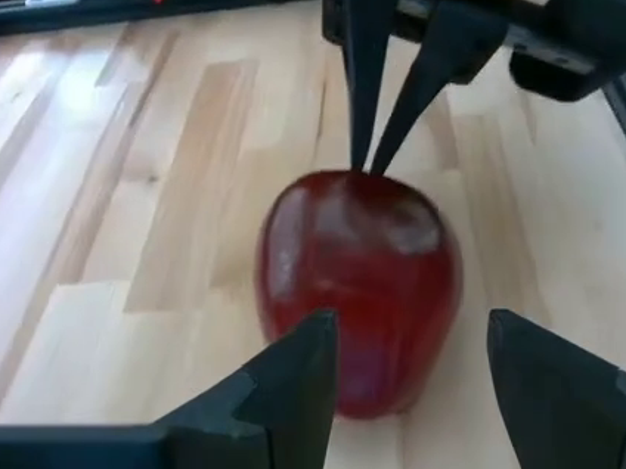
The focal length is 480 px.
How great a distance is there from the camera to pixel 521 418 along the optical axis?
8.3 centimetres

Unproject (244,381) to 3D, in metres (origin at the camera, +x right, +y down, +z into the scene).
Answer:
(-0.010, 0.022, 0.072)

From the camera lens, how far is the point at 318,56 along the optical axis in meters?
0.36

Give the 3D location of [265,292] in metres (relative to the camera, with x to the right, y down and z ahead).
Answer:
(-0.016, 0.020, 0.167)

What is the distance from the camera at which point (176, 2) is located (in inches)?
17.08

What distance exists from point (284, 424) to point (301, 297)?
9.1 cm

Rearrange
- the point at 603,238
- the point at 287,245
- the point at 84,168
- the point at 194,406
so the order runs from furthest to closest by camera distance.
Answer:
the point at 84,168, the point at 603,238, the point at 287,245, the point at 194,406

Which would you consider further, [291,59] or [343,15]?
[291,59]

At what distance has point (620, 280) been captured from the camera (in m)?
0.20

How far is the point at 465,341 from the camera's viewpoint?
0.665ft

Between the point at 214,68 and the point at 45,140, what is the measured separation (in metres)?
0.13

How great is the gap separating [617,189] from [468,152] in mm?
82

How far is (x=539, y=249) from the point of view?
0.22 metres

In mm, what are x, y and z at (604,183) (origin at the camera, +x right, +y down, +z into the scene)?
(156, -27, 239)

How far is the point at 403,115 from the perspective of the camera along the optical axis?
191mm

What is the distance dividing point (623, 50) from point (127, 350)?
0.820 ft

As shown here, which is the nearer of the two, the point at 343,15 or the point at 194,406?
the point at 194,406

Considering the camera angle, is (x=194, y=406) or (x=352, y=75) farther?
(x=352, y=75)

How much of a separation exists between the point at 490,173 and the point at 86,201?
241 millimetres

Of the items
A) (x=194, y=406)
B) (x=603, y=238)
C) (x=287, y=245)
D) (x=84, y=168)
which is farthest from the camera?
(x=84, y=168)

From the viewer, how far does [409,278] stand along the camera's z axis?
156 millimetres

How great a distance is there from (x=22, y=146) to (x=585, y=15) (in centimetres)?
35.6

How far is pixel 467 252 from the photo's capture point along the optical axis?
9.06 inches
